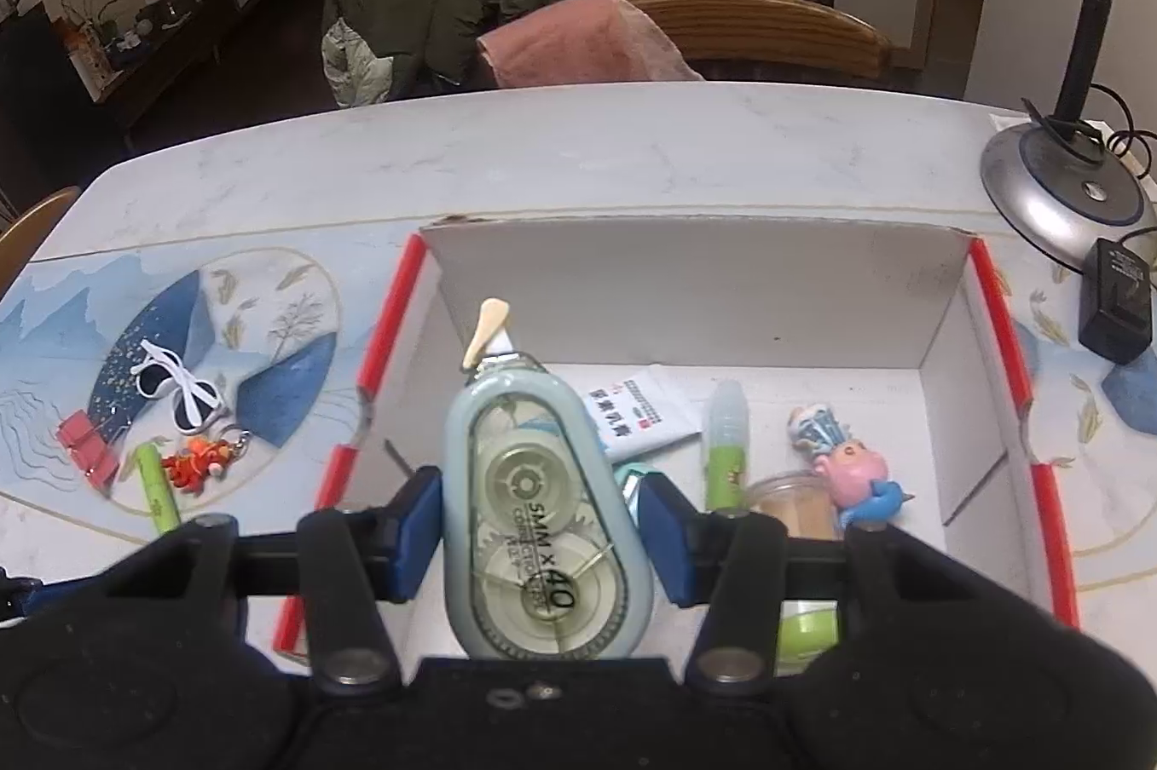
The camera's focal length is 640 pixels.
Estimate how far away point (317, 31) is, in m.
2.852
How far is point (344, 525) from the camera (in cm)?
9.2
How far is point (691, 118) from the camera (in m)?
0.524
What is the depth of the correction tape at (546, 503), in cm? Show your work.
Real size ≈ 3.7 cm
Edge pixels: (443, 481), (614, 479)
Apparent size = √((614 − 443)² + (481 − 479)²) = 171 px
Depth = focal length × real size / apparent size = 640 × 3.7 / 171 = 13.8 cm
